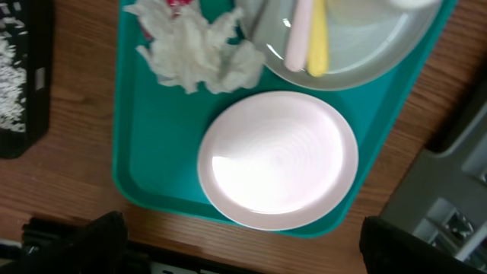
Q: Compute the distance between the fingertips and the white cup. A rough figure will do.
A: 21 centimetres
